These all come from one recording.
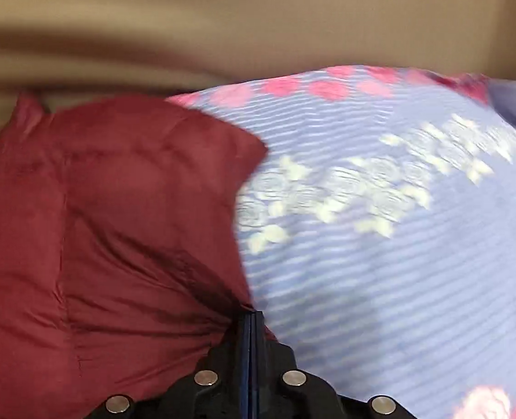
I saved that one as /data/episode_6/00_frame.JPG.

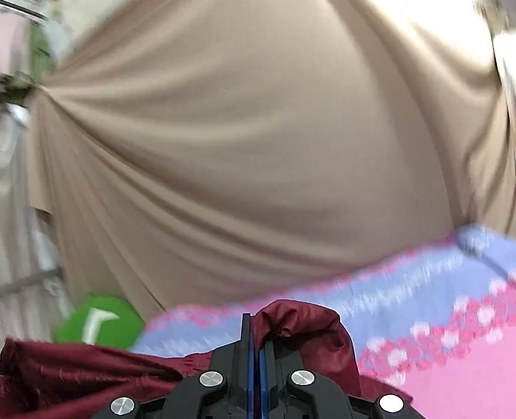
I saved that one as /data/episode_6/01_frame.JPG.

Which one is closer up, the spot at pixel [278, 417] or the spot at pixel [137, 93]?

spot at pixel [278, 417]

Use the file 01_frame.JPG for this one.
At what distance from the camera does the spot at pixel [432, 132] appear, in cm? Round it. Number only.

60

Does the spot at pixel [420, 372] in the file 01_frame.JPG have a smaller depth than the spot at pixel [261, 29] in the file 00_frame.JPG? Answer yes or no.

No

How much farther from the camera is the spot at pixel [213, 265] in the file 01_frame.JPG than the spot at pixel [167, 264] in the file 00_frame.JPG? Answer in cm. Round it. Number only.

71

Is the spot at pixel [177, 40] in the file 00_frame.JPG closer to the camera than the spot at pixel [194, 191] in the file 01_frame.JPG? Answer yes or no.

Yes

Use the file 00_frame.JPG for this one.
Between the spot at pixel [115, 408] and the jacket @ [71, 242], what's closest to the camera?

spot at pixel [115, 408]

